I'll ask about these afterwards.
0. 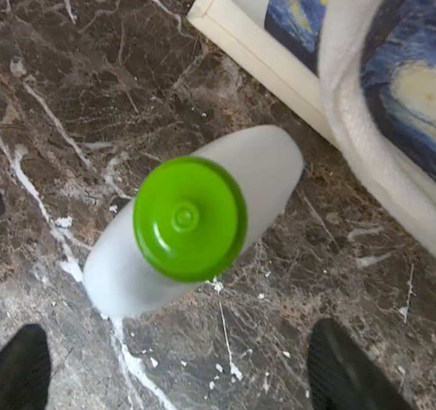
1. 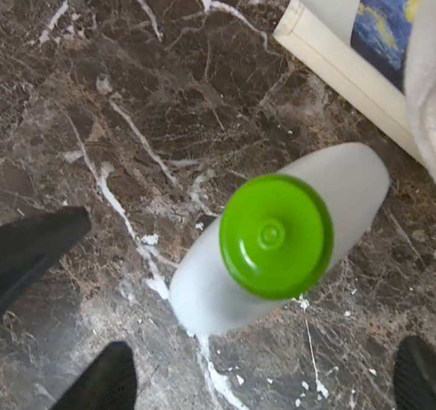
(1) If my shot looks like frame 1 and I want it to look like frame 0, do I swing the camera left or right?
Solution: Right
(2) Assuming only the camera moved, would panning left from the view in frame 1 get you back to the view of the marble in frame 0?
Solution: No
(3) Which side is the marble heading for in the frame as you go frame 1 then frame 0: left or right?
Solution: Left
